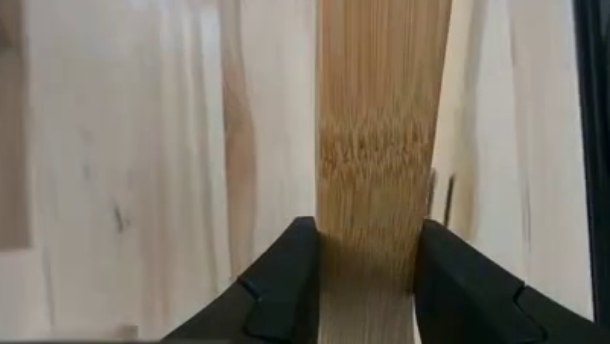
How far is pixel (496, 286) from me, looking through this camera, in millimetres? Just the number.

73

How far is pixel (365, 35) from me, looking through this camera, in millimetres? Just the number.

77

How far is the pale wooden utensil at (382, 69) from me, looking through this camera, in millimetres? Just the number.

79

